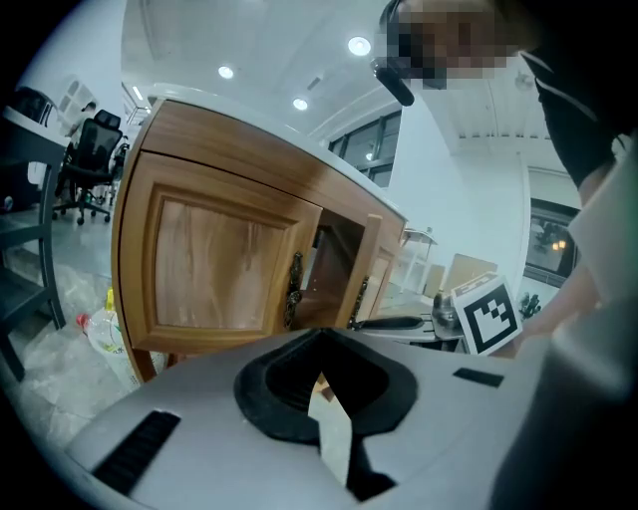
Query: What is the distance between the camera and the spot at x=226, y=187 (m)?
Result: 0.166 meters
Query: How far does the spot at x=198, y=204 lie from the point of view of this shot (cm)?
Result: 15.5 centimeters
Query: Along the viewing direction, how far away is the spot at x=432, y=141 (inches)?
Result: 82.2 inches
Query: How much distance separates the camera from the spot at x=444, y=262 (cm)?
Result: 187.4 centimeters
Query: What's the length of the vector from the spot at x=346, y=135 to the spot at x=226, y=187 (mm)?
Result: 6310 millimeters
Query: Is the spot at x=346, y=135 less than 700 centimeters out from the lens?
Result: yes
